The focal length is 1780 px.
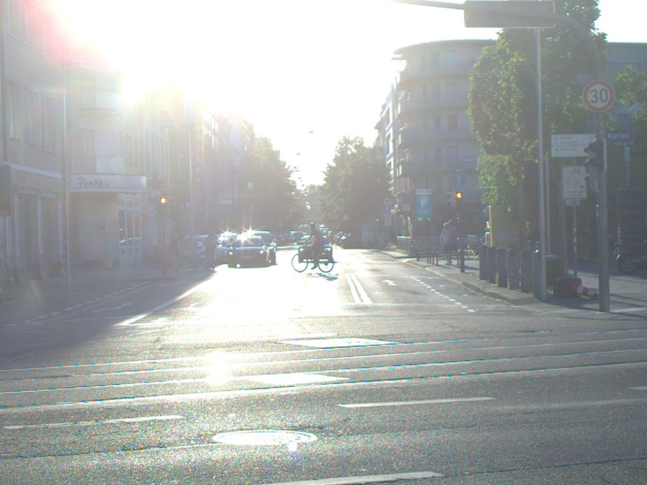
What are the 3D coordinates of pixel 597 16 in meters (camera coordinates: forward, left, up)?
(41.05, -6.28, 5.14)

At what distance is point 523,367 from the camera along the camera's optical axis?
1912 centimetres

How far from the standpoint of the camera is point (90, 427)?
14.1m

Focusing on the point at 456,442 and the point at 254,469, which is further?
the point at 456,442

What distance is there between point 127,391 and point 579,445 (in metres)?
5.96

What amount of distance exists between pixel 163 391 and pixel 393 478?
645cm

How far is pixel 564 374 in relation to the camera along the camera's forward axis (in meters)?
18.1

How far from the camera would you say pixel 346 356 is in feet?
69.8

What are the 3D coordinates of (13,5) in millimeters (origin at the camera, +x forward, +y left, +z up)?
(56648, 9897, 7540)

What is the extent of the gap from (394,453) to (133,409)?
12.2ft

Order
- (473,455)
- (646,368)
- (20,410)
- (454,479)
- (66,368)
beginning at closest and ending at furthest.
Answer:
(454,479)
(473,455)
(20,410)
(646,368)
(66,368)

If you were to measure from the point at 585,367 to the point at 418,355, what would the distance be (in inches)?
112

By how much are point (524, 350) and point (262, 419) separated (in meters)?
7.69

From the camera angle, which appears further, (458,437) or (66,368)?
(66,368)

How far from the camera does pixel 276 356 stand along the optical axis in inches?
846

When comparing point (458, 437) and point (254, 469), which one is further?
point (458, 437)

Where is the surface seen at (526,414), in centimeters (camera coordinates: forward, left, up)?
(1466, -167, -140)

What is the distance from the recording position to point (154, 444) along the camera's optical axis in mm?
12841

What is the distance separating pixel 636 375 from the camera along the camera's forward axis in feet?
58.7

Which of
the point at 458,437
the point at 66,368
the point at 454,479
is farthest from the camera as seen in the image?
the point at 66,368

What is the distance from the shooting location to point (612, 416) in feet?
46.8

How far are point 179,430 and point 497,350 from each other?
27.7 feet

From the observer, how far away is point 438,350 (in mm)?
21745
